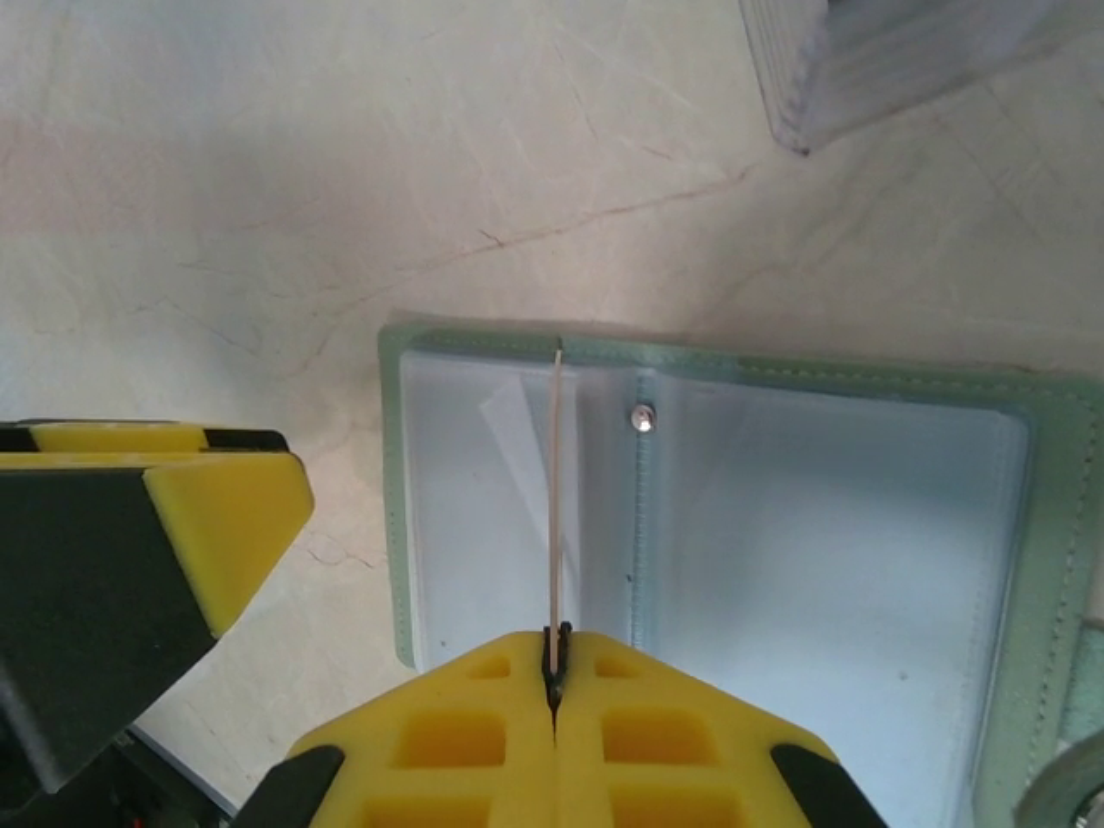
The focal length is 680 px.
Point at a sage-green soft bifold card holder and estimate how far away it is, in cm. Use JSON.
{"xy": [853, 544], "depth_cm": 12.8}
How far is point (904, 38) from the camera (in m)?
0.11
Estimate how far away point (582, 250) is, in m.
0.15
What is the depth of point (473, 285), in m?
0.17
